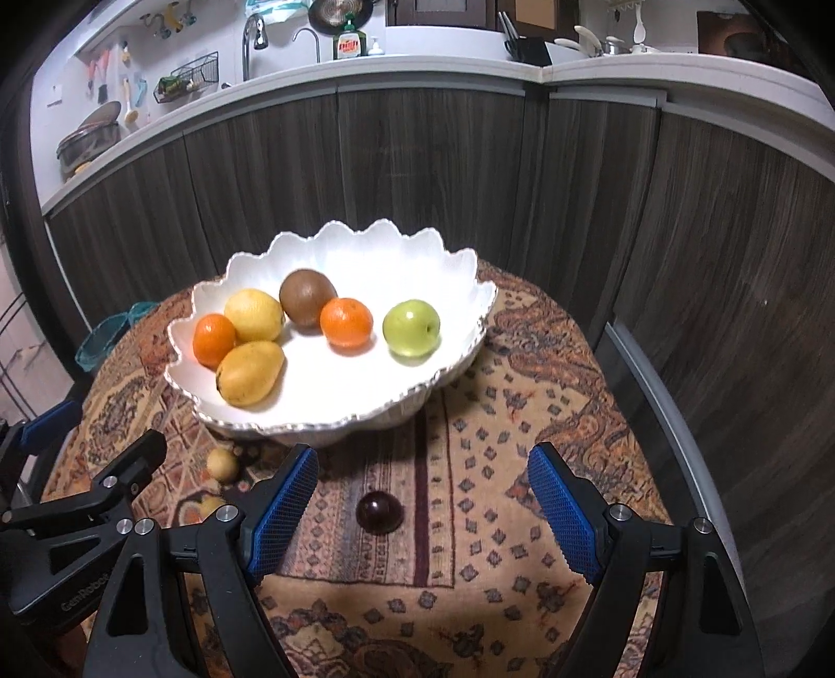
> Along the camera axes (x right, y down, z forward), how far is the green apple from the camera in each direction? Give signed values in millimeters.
[-7, -28, 253]
